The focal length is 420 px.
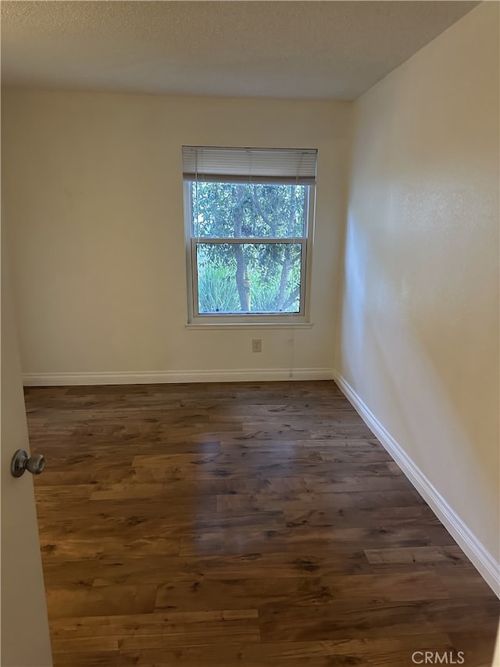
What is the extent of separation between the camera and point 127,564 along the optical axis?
1809 millimetres

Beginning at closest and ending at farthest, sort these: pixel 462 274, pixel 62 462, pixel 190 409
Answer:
1. pixel 462 274
2. pixel 62 462
3. pixel 190 409

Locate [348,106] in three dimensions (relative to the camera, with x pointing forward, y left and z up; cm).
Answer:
(339, -79, 183)

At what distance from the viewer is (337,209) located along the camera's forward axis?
11.8ft

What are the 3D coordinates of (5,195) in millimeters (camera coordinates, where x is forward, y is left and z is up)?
(3400, 1979, 1121)

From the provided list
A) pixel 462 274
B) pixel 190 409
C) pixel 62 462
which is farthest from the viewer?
pixel 190 409

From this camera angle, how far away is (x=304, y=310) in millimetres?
3844

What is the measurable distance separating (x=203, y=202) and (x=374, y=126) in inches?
56.6

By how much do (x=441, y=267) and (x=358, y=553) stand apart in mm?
1398

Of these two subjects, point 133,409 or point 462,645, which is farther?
point 133,409

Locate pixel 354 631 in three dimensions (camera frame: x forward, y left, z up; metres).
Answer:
(1.52, -0.38, -1.08)

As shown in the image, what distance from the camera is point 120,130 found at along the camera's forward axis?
330 centimetres

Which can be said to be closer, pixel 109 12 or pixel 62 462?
pixel 109 12

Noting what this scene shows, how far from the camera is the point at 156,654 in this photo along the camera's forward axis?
144 centimetres

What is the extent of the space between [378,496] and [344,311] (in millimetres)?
1756

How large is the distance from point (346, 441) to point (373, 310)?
93 centimetres

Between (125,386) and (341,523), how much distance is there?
2.36 m

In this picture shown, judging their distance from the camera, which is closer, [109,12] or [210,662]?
[210,662]

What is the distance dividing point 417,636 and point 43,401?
305 cm

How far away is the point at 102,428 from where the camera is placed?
2994 mm

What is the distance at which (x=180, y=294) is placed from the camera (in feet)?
12.0

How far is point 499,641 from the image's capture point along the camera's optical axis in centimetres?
149

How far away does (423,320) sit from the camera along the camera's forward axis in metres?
2.26
